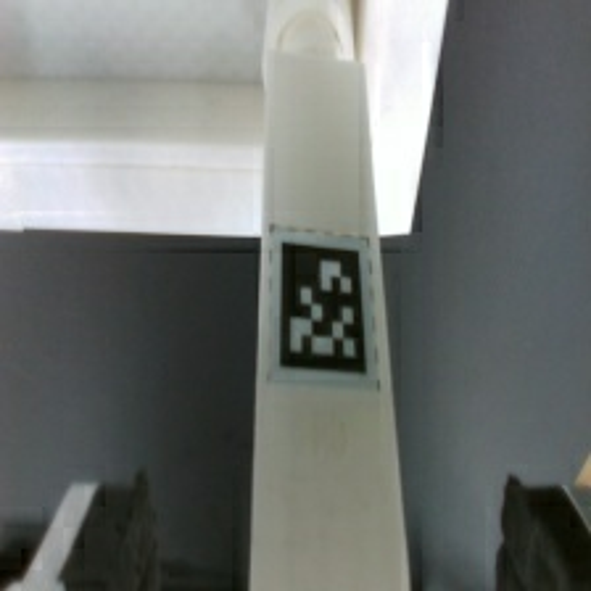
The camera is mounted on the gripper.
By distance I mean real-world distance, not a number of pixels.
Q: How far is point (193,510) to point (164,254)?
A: Approx. 17.1 cm.
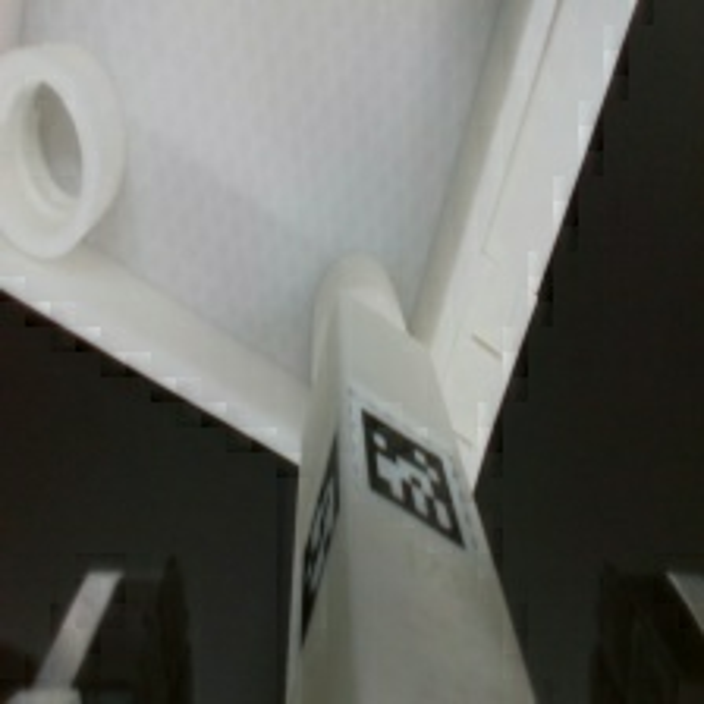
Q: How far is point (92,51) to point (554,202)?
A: Approx. 15.0 cm.
